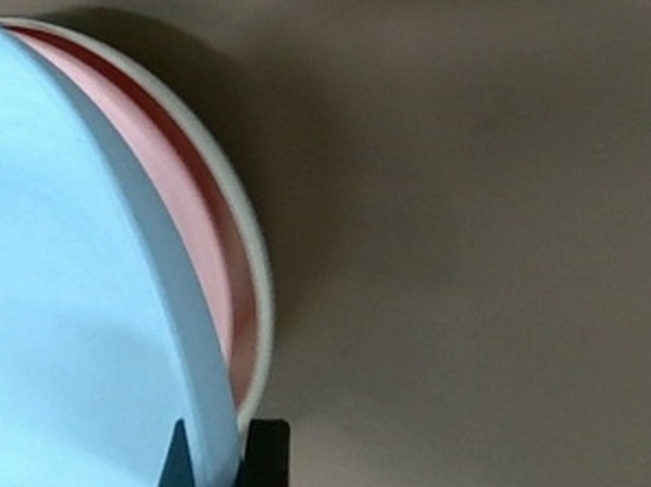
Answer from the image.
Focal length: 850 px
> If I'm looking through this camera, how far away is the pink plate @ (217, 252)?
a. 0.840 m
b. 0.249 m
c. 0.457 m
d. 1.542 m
b. 0.249 m
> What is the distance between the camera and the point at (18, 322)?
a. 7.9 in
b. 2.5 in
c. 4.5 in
a. 7.9 in
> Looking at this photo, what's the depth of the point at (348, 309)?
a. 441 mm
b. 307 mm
b. 307 mm
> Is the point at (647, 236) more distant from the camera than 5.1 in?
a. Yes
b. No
a. Yes
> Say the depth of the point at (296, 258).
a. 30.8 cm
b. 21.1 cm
a. 30.8 cm
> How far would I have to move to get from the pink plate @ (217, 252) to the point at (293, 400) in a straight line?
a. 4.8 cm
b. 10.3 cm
b. 10.3 cm
